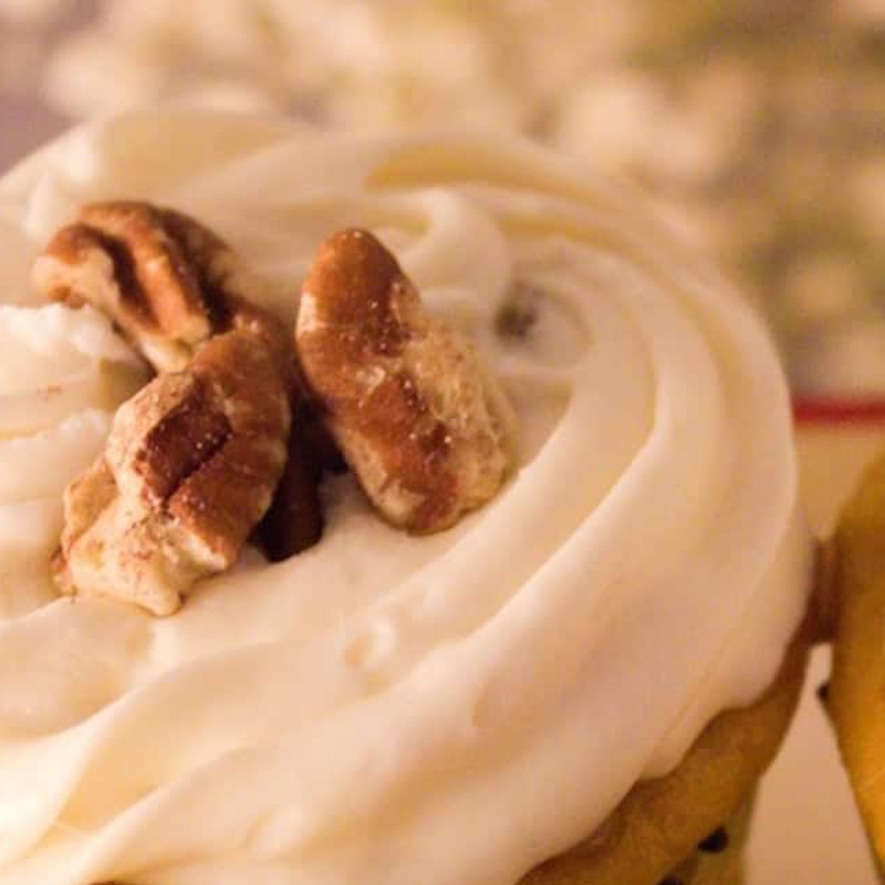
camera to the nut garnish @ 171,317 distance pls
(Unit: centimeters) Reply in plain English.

The image puts the nut garnish @ 171,317 at a depth of 15.3 centimeters.

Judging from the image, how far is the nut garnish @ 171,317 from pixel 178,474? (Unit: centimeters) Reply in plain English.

The straight-line distance between the nut garnish @ 171,317 and pixel 178,474 is 1.4 centimeters.

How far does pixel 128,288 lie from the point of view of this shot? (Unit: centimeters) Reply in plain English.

The camera is separated from pixel 128,288 by 15.5 centimeters.

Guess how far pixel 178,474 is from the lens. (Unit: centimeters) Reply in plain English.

By my estimate, pixel 178,474 is 14.3 centimeters from the camera.

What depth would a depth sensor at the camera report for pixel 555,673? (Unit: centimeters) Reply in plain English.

The distance from the camera to pixel 555,673 is 14.4 centimeters.

